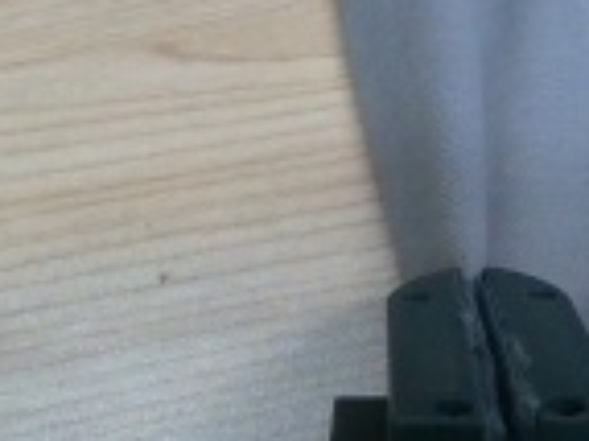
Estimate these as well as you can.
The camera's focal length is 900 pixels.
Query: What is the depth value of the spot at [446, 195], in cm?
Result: It's about 10.9 cm away.
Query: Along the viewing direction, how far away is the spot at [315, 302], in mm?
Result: Its depth is about 120 mm.
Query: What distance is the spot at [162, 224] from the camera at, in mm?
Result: It's 129 mm away.
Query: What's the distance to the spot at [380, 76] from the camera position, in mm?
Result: About 128 mm.
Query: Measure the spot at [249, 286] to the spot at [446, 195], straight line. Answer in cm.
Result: Straight line: 3.0 cm.
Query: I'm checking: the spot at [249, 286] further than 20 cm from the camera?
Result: no
